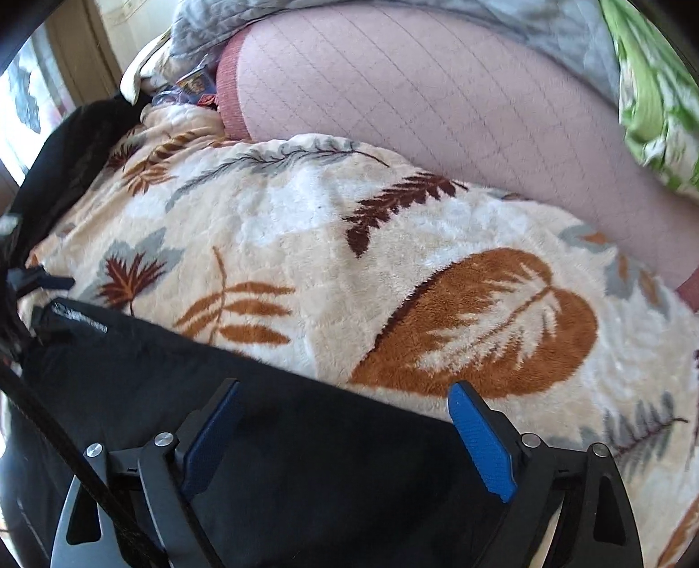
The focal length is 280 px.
<question>What's the camera depth reading for the point at column 253, row 405 in centimetres?</question>
<answer>12.6</answer>
<question>For this image, determine the depth of the point at column 234, row 508. Measure in centimetres.</question>
<answer>9.6</answer>
<question>The pink quilted cushion seen at column 442, row 106 is further than the pants seen at column 285, row 445 by how much in centimetres?</question>
<answer>9.3</answer>
